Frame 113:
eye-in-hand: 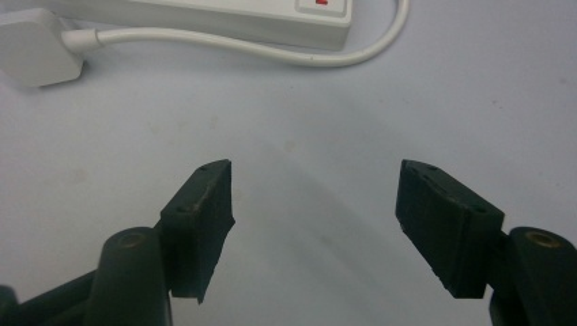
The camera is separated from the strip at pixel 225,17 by 0.169 metres.
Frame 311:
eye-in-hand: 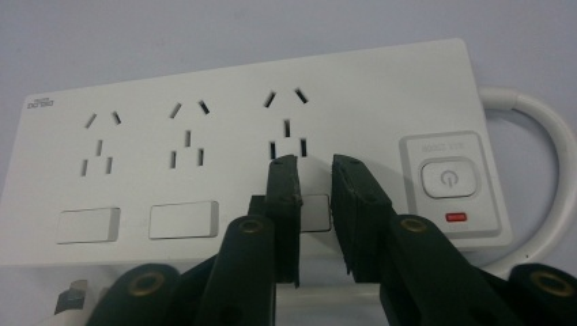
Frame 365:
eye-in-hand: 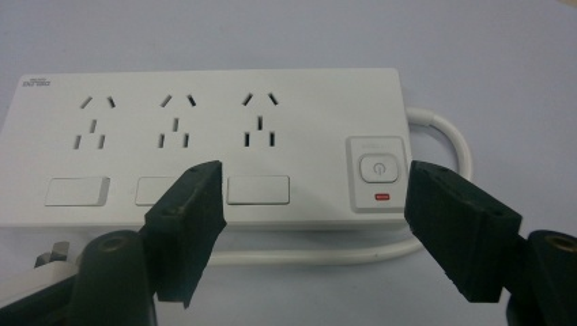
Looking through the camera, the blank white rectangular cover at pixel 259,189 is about 0.141 metres away.
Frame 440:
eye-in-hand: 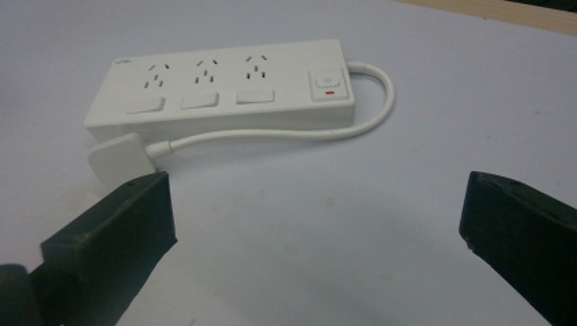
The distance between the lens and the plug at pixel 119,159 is 0.204 metres.
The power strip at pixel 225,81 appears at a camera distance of 0.247 metres.
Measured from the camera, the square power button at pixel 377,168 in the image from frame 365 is 0.141 metres away.
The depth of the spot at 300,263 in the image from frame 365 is 0.141 metres.
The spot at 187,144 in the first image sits 0.174 metres from the camera.
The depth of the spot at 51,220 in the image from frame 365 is 0.141 metres.
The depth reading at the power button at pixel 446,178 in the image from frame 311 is 0.105 metres.
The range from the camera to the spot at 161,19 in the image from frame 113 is 0.177 metres.
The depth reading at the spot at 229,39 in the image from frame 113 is 0.168 metres.
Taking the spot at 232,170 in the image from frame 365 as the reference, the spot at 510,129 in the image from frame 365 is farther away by 0.029 metres.
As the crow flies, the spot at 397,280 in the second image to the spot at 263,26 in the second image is 0.153 metres.
